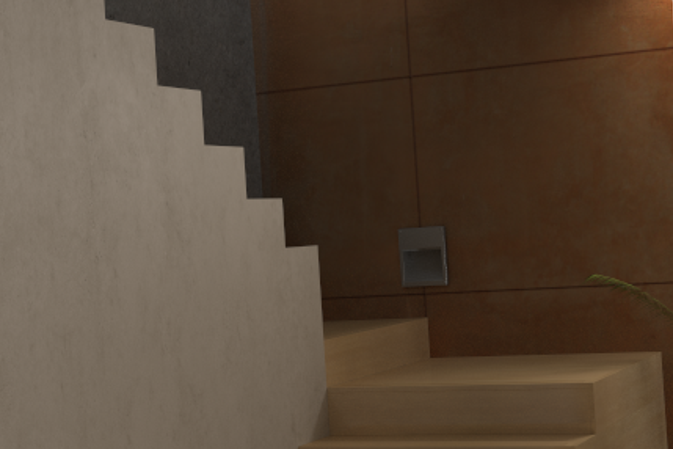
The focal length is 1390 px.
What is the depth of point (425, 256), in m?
6.186
